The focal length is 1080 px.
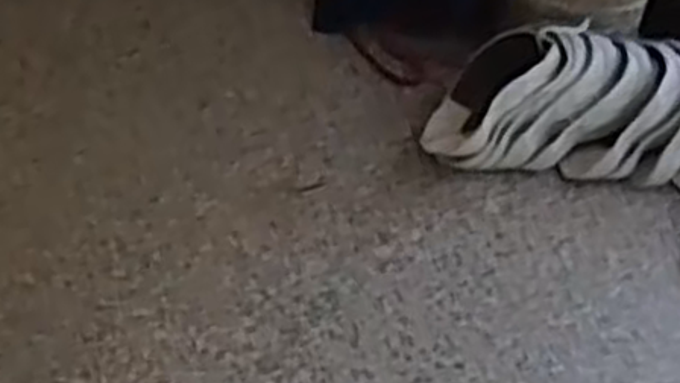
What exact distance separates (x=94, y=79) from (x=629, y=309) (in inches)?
27.99

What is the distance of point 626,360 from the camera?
110.8cm

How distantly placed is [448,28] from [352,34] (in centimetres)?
13.4

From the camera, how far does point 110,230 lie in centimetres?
117.2

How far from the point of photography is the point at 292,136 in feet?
4.384

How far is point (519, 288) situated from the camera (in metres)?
1.172

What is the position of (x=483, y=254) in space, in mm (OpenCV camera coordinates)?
(156, 69, 1206)

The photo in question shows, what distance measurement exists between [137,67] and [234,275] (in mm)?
405

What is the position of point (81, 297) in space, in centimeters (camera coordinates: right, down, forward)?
(-26.5, 10.8, 109.4)

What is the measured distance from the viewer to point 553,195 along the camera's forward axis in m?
1.298

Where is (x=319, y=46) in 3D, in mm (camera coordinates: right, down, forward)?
(-30, -202, 1505)

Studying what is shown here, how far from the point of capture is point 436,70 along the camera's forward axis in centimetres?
145.4

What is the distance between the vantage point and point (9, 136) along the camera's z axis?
4.199ft

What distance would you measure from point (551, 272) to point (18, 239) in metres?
0.578

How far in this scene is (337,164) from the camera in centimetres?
130.1

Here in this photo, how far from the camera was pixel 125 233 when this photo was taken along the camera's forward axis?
1.170m

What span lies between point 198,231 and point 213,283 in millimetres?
80

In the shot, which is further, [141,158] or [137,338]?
[141,158]

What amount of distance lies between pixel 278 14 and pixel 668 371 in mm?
751
